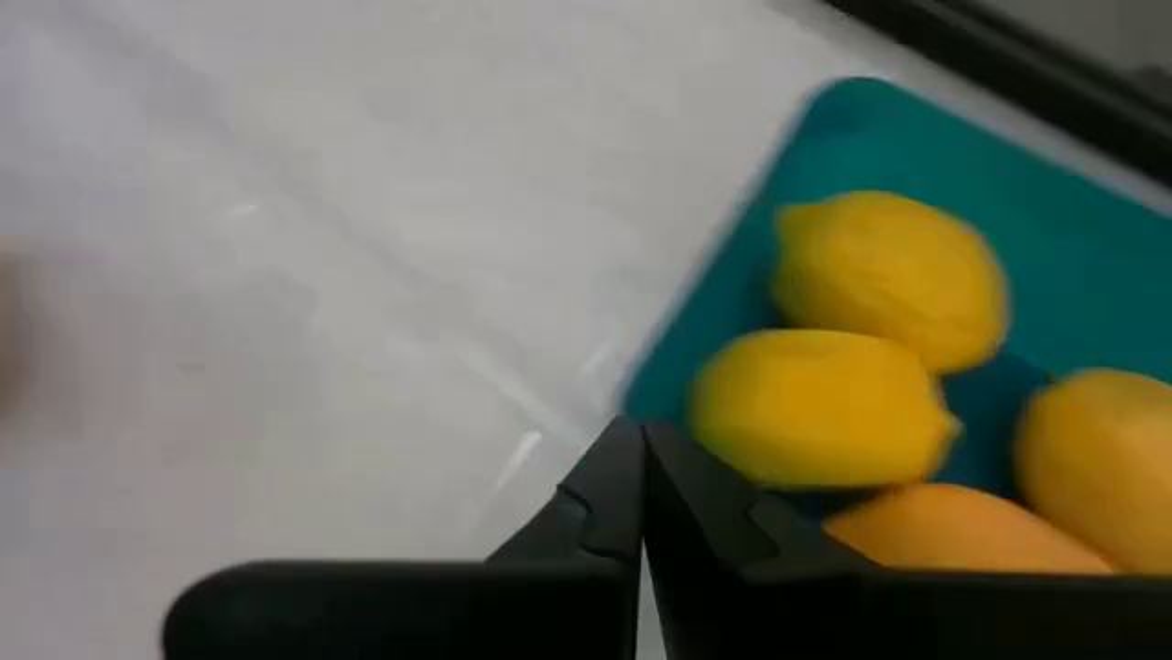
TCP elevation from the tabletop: 7.7 cm
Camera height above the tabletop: 18.6 cm
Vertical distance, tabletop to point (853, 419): 4.8 cm
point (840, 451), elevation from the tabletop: 4.7 cm
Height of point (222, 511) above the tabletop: 0.0 cm
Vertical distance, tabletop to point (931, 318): 4.6 cm
